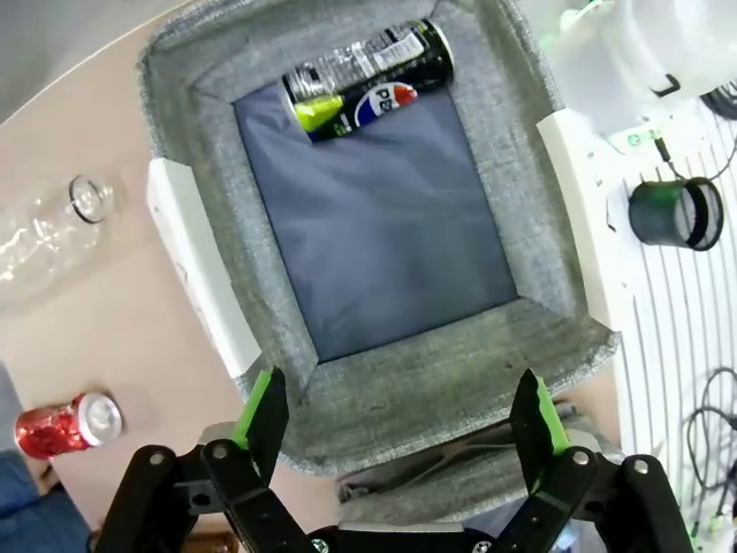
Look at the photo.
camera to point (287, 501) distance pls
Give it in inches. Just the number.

12.6

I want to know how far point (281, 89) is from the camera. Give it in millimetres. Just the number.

291

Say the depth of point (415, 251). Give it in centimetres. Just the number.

32.1

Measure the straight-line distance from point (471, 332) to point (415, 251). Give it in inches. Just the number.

3.0

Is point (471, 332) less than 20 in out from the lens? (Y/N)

Y

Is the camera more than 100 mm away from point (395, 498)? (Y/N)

Y

